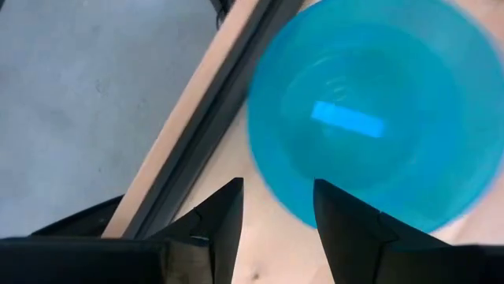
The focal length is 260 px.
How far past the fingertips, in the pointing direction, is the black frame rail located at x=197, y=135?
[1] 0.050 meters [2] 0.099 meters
1
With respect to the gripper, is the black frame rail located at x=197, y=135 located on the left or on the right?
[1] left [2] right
1
